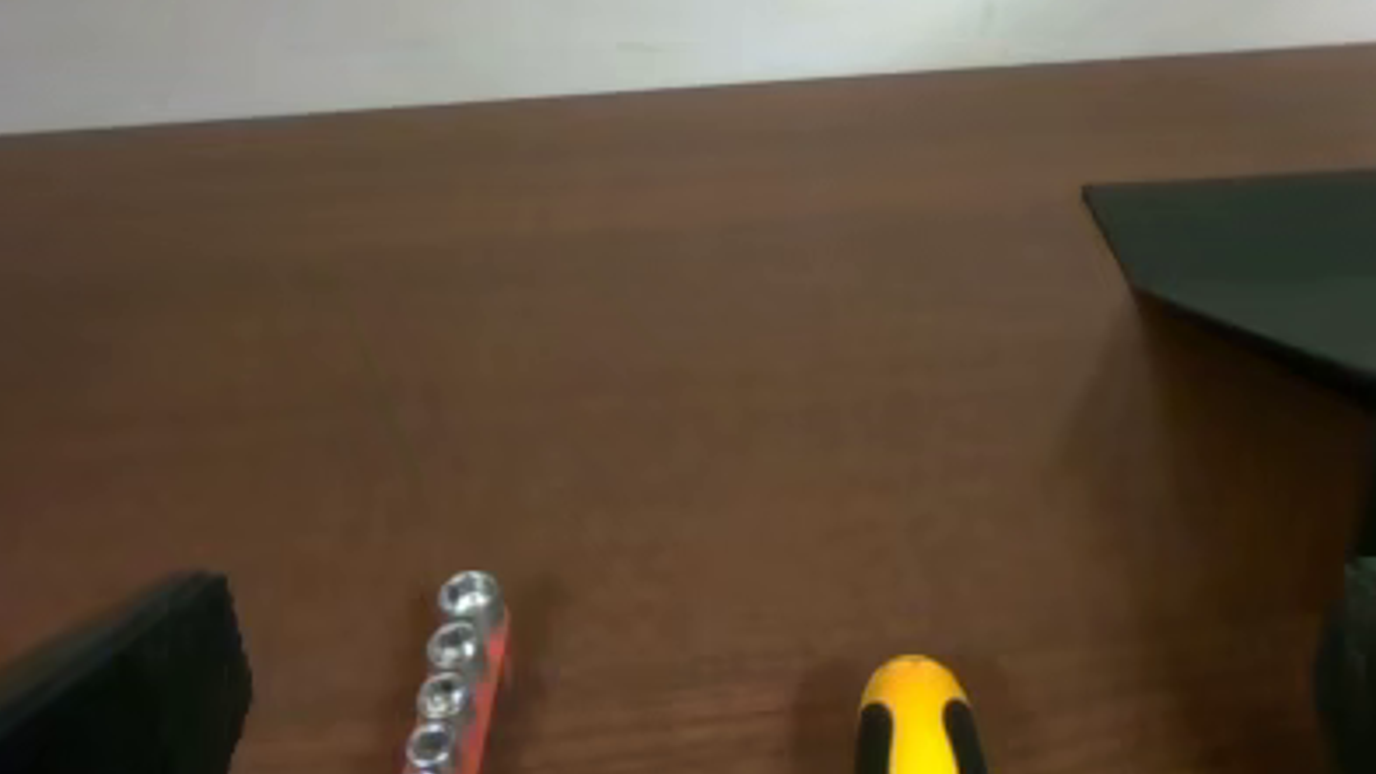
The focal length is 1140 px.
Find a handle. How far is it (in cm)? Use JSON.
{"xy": [919, 765], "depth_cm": 23.4}
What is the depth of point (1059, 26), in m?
0.608
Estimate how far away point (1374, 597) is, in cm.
8.7
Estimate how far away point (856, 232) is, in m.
0.476
